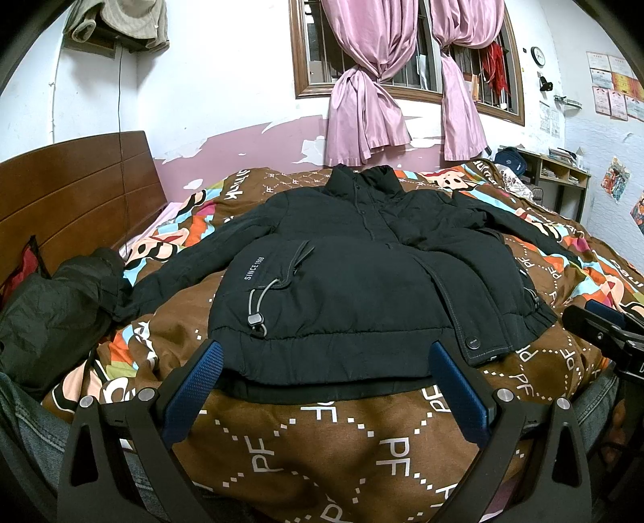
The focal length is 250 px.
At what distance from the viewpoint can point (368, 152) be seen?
1.16 meters

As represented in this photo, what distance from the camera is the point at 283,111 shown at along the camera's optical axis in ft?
3.66

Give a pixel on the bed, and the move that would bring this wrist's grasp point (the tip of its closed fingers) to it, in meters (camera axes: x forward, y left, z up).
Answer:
[362, 443], offset (-0.017, -0.023, -0.063)

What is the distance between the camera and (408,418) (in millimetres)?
125

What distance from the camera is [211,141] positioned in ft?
3.72

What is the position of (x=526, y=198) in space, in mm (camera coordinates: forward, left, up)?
(962, -1109, 396)

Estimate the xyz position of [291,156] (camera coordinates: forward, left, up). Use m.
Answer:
(1.255, 0.176, 0.633)

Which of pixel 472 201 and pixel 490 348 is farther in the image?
pixel 472 201

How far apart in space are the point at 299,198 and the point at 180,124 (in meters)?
1.09

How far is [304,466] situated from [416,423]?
0.07 m

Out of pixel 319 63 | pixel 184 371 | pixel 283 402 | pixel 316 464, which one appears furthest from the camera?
pixel 319 63

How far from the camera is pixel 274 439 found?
0.377 ft

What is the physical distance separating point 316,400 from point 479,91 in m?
1.98

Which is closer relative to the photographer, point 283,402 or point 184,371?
point 184,371

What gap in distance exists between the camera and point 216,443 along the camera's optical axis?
0.11m

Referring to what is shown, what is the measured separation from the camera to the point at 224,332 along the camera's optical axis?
150mm

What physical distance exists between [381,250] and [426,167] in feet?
4.69

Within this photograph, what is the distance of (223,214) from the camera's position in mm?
784

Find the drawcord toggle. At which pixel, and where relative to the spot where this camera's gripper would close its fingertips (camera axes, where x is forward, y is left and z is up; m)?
(256, 321), offset (0.023, 0.043, 0.002)
